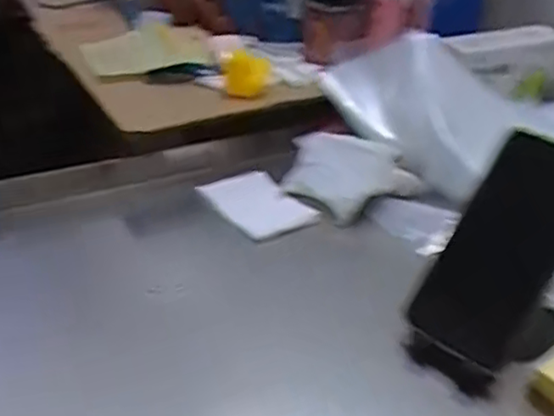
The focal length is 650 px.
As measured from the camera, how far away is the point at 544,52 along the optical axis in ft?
2.522

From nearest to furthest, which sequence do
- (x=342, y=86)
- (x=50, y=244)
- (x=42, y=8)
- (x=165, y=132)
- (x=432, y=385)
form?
(x=432, y=385), (x=50, y=244), (x=165, y=132), (x=342, y=86), (x=42, y=8)

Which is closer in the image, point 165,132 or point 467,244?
point 467,244

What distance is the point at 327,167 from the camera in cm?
62.7

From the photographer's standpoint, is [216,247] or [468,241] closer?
[468,241]

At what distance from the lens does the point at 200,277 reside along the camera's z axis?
550mm

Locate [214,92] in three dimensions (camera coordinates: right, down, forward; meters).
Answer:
(-0.068, -0.126, 0.705)

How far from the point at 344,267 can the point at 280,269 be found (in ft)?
0.186

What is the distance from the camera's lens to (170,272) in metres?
0.551

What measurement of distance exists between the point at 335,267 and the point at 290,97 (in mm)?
205

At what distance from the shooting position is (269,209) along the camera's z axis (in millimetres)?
595

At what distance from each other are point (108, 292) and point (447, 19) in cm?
56.7

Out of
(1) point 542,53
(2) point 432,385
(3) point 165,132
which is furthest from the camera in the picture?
(1) point 542,53

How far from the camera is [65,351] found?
58.0 cm

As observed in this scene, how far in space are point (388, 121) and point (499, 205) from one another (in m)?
0.225

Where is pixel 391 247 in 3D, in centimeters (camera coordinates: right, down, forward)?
(10.0, 3.5, 56.9)

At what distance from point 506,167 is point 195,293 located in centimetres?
26.8

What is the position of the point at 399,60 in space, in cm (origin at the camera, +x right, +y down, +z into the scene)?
(12.0, -14.5, 64.1)

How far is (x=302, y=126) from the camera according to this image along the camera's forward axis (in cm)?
68.5

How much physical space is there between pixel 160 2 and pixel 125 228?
41.0 cm

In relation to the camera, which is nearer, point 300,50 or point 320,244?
point 320,244

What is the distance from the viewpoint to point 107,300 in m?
0.558

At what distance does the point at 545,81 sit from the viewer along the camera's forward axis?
77.1 cm
